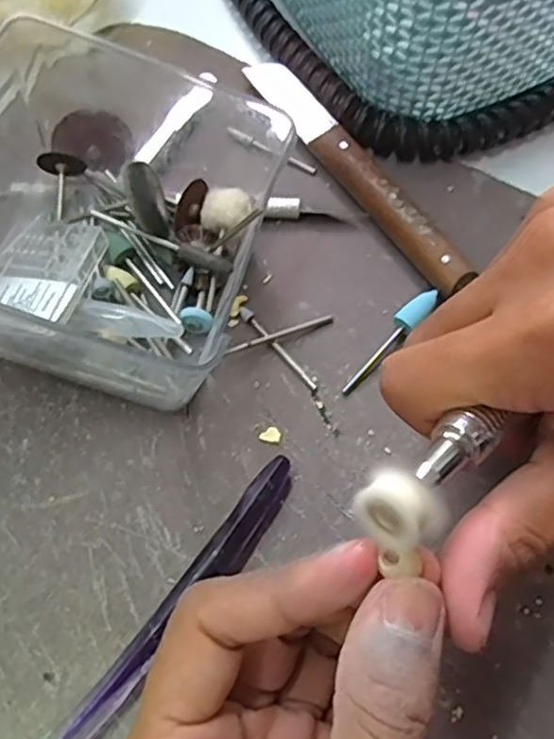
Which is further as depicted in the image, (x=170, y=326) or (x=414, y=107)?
(x=414, y=107)

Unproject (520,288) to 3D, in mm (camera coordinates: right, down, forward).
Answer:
(58, -19, 157)

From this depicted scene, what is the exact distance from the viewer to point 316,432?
0.227 meters

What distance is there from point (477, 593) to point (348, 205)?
0.558 ft

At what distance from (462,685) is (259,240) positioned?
171 millimetres

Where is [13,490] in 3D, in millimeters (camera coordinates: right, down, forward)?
(-88, 41, 218)

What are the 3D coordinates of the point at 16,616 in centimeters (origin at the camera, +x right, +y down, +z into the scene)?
(-8.0, 7.6, 20.1)

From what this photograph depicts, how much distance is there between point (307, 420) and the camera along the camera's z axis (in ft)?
0.751

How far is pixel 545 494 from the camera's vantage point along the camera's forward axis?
0.159 m

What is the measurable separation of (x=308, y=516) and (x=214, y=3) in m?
0.261

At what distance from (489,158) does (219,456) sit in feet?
0.562

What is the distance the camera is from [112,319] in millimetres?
221

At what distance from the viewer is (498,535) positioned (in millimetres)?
151

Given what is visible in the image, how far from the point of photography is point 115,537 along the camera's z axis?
212 mm

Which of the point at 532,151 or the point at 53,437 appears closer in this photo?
the point at 53,437

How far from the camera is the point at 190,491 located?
218 mm

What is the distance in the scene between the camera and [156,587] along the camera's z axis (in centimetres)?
20.5

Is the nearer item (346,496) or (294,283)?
(346,496)

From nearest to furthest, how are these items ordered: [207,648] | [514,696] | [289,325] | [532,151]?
[207,648] < [514,696] < [289,325] < [532,151]

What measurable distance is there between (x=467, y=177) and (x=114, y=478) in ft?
0.604

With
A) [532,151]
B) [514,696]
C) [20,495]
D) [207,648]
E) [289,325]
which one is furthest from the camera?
[532,151]

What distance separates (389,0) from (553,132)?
103 mm

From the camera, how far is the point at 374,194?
255 mm
